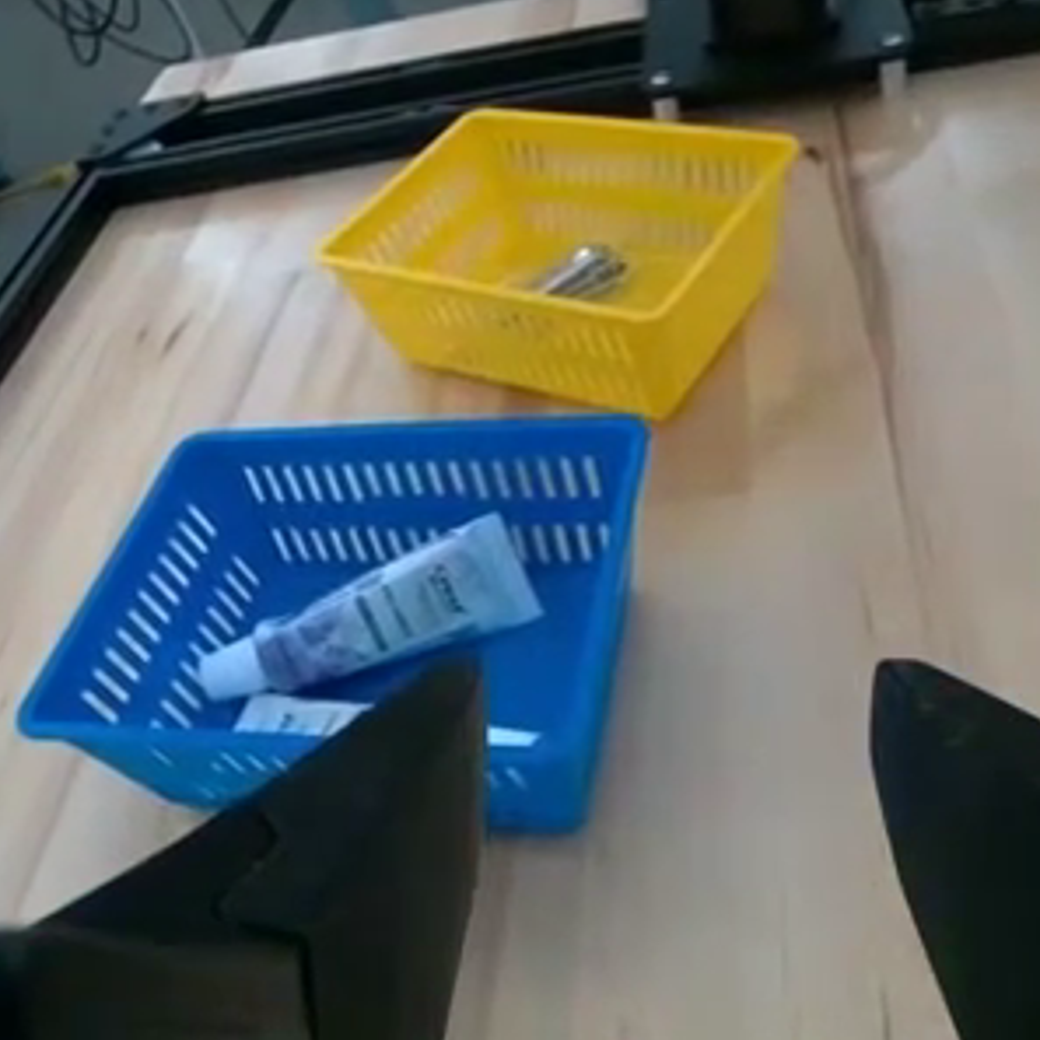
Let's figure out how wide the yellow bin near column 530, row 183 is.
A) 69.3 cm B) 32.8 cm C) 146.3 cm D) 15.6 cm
D
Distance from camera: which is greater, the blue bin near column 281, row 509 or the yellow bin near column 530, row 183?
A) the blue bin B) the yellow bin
B
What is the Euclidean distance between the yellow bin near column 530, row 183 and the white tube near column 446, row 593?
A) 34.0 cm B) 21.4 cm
B
